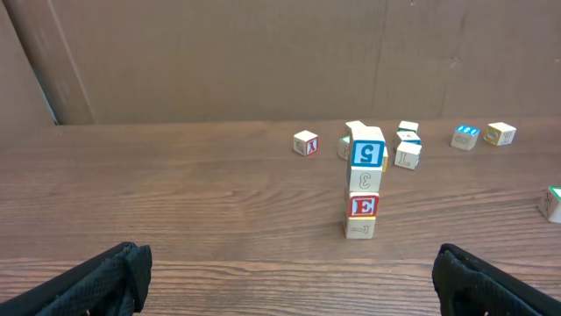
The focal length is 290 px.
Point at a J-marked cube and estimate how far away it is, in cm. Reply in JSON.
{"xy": [304, 139], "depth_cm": 47.2}
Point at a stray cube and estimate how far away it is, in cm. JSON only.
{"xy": [466, 134], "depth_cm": 47.0}
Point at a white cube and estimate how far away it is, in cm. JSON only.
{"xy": [408, 126], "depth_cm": 49.7}
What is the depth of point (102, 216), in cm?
36.7
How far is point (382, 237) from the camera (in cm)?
32.1
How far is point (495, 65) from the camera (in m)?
0.550
